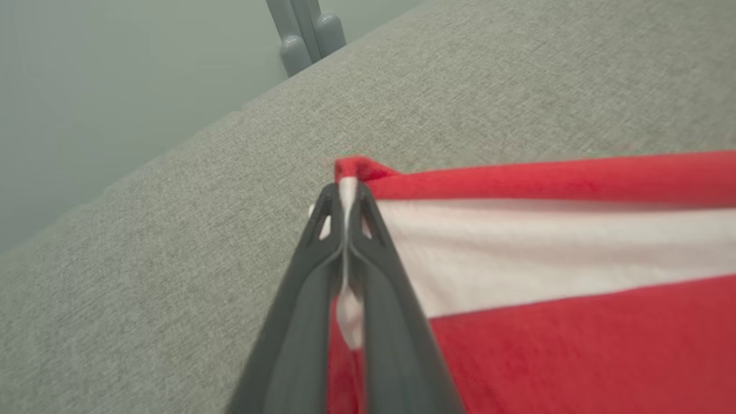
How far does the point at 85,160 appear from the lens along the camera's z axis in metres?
0.40

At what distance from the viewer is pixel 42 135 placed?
0.36 meters

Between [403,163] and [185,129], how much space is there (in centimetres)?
41.3

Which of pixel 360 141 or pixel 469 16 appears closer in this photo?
pixel 360 141

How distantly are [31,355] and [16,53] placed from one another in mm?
350

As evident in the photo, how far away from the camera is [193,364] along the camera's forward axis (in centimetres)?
11.4

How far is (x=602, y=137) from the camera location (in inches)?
5.54

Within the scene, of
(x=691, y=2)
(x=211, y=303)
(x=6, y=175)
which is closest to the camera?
(x=211, y=303)

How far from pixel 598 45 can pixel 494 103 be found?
0.216 ft

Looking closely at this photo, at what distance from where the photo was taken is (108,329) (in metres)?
0.13

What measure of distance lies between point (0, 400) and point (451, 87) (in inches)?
8.95

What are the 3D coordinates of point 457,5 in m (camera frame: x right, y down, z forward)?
(0.059, -0.133, 0.226)

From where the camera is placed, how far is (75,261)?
150mm

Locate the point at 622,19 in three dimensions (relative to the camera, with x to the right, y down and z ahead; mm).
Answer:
(133, -98, 183)

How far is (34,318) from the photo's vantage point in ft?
0.44

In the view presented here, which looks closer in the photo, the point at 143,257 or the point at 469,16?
the point at 143,257

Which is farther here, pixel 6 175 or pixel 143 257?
pixel 6 175

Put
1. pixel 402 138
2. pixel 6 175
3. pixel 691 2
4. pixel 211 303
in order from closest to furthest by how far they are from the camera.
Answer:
pixel 211 303 → pixel 402 138 → pixel 691 2 → pixel 6 175

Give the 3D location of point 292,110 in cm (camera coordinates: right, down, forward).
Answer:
(-4.2, -5.4, 19.0)

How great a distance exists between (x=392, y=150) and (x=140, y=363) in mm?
125

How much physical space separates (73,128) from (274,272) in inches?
16.23

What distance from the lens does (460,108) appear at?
0.16 m

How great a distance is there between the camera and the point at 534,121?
0.15 metres
